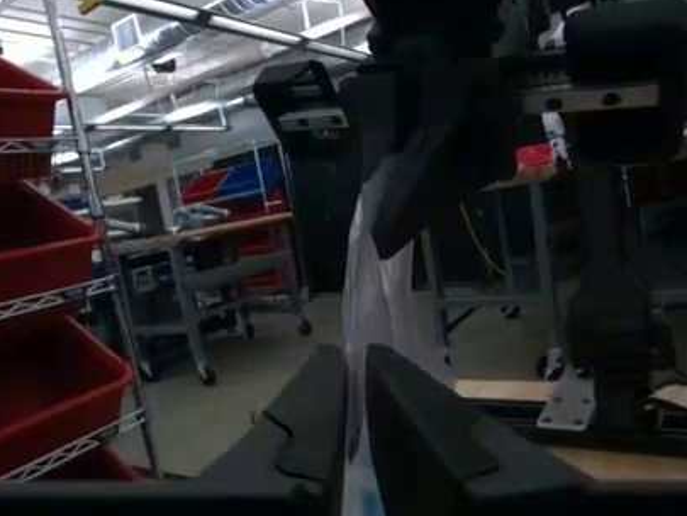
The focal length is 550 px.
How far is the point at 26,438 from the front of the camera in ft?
3.503

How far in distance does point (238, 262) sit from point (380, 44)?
399.3 centimetres

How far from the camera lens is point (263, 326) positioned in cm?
494.1

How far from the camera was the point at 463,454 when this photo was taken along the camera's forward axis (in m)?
0.065

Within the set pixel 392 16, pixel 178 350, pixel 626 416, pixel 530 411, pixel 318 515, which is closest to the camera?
pixel 318 515

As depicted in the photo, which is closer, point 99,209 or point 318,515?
point 318,515

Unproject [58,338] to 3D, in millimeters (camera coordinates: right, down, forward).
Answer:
(-739, 209, 1372)

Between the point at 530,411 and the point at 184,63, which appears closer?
the point at 530,411

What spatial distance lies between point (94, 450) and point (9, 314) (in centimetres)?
38.6

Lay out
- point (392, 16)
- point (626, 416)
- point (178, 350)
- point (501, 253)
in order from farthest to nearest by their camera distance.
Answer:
point (178, 350), point (501, 253), point (626, 416), point (392, 16)

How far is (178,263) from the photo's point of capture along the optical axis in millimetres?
3741

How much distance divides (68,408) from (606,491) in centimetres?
129.1

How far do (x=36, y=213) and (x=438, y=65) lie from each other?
1.342m

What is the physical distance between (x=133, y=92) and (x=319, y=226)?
2.526 meters

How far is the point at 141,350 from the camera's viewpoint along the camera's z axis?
3.955 m

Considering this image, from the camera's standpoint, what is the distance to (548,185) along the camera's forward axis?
9.177 ft

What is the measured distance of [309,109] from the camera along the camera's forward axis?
0.930ft

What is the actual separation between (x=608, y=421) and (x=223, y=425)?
8.384 feet

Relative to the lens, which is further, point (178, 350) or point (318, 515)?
point (178, 350)

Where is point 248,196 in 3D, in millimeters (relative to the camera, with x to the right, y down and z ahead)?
(-909, -587, 5210)

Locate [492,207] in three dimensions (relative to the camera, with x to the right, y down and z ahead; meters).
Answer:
(1.018, -0.341, 3.836)

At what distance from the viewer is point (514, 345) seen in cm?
329.3

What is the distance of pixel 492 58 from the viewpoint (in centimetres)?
23.5
